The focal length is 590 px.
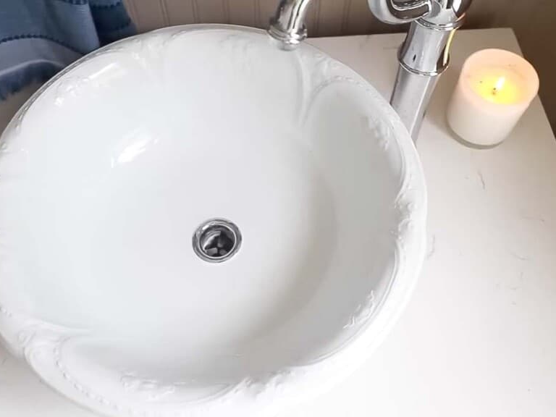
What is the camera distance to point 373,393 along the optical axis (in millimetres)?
561

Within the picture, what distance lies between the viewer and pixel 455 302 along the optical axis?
610mm

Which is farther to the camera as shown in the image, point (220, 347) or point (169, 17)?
point (169, 17)

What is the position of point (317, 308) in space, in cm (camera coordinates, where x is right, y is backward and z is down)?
(4, -56, 10)

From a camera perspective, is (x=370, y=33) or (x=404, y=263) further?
(x=370, y=33)

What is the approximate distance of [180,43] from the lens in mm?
629

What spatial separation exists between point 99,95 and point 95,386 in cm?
31

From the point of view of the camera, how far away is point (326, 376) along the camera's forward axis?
0.47 metres

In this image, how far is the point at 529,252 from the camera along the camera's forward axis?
0.64 meters

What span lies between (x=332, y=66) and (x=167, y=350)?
1.07 feet

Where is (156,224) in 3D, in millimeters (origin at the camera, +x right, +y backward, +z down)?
(-129, -624, 16)

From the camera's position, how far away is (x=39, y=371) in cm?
47

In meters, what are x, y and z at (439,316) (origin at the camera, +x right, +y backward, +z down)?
(0.17, -0.60, 0.11)

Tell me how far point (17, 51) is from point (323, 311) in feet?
1.48

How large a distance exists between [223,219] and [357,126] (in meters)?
0.17

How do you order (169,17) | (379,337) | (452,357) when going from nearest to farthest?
(379,337) → (452,357) → (169,17)

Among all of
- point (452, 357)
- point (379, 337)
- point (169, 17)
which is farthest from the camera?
point (169, 17)

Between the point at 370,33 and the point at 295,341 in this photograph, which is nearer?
the point at 295,341

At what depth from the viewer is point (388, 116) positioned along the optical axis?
0.58 metres

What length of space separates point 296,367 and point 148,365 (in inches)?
5.2

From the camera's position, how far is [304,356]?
19.0 inches

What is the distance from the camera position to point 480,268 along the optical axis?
24.8 inches

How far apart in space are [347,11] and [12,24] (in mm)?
409
